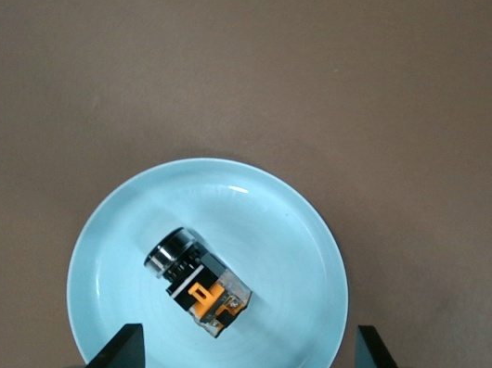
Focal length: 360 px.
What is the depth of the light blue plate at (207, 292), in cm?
24.0
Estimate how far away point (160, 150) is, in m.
0.250
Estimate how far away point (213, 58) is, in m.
0.246
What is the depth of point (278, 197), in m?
0.240
